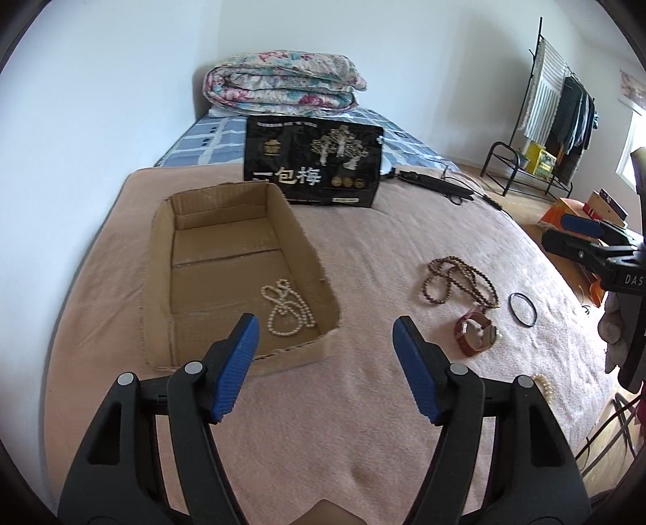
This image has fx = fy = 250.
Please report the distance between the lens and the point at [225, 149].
628 mm.

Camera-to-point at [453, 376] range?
67 mm.

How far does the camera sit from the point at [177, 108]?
657 mm.

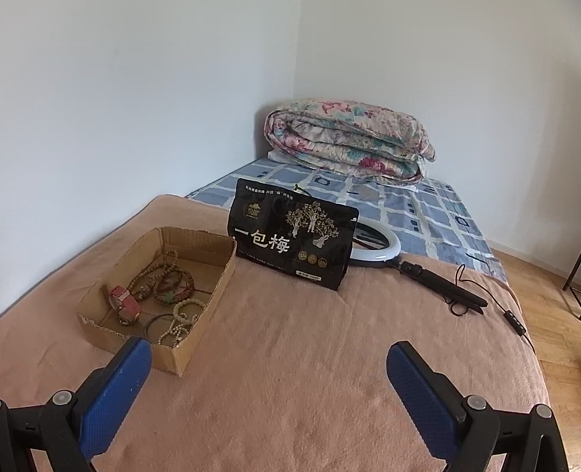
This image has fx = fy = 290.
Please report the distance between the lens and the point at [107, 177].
536 mm.

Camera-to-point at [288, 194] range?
501 mm.

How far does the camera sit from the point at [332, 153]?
1187 mm.

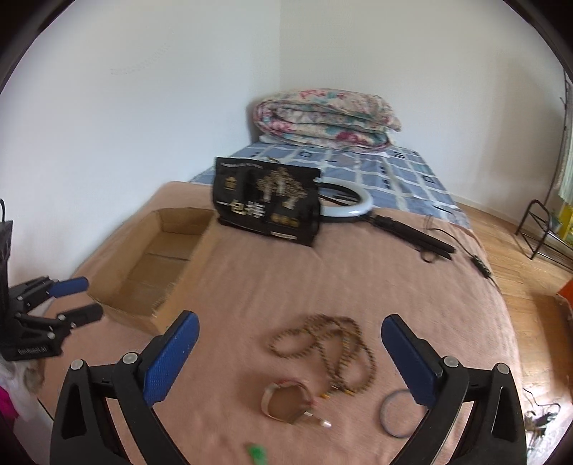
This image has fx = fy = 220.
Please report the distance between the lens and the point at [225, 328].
290 mm.

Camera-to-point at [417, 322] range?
290 mm.

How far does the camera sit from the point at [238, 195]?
435 mm.

